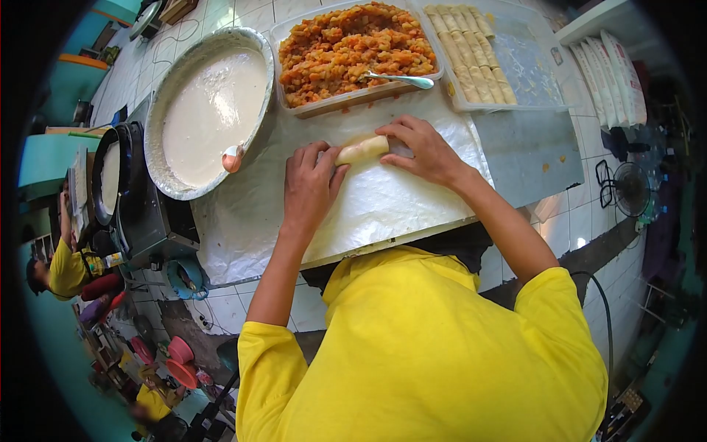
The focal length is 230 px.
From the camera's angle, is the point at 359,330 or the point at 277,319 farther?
the point at 277,319

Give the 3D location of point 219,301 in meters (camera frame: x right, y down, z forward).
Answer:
(-0.975, 0.529, 1.238)

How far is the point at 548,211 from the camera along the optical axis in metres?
0.845

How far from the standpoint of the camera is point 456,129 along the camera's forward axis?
14.02 inches

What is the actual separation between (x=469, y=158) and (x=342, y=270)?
0.336 meters

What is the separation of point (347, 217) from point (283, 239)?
0.118 meters

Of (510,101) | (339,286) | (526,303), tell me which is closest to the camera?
(526,303)

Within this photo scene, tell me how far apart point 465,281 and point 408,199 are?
7.22 inches

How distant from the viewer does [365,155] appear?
14.04 inches

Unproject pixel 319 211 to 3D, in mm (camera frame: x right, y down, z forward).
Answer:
(-65, -18, 330)

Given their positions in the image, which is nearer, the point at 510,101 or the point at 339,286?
the point at 510,101

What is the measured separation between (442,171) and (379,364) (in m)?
0.267

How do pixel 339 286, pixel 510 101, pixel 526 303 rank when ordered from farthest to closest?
pixel 339 286, pixel 510 101, pixel 526 303

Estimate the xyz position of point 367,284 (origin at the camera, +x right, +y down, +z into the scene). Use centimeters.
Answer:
(0.7, 11.0, 40.5)

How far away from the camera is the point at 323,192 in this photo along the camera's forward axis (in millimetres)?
322

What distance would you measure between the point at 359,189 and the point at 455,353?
29.3cm

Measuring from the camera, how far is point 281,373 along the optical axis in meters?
0.255

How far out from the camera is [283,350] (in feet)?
1.028

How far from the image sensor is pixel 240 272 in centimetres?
42.1

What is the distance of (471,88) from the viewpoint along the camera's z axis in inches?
12.60

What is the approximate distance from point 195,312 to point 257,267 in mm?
1411

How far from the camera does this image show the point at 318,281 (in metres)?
0.539
